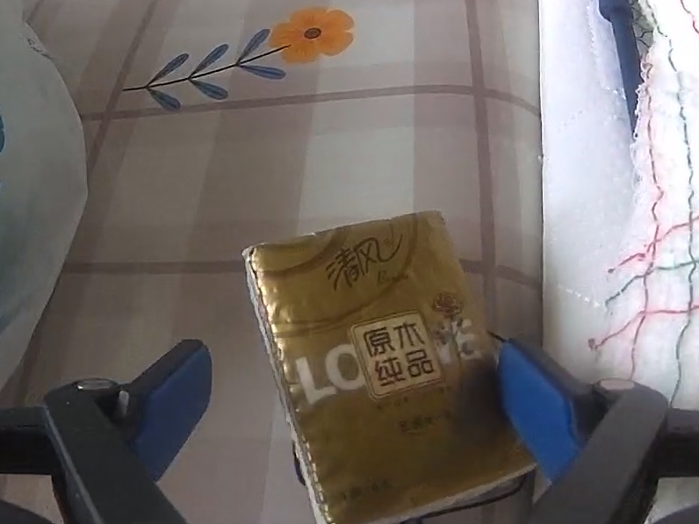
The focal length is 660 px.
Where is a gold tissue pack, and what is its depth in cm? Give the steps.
Position in the image: (385, 366)
Endpoints: (282, 396), (488, 336)
Apparent size = sqrt((488 - 282)**2 + (396 - 336)**2) = 215 px
Real size ~ 4.3 cm
Distance = focal length * real size / apparent size = 660 * 4.3 / 215 = 13.2 cm
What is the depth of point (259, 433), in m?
0.187
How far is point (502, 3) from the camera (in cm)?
28.3
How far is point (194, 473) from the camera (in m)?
0.182
